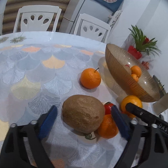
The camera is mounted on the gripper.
Of the two, the kiwi @ (83, 115) and the spot at (49, 54), which is closest to the camera? the kiwi @ (83, 115)
Camera distance of the spot at (26, 49)? about 16.4 centimeters
Assess if the spot at (94, 60) is at a larger distance from the camera than the spot at (18, 71). Reply YES or NO. YES
How far away from the viewer does the spot at (98, 144) sit? about 10.3 centimeters
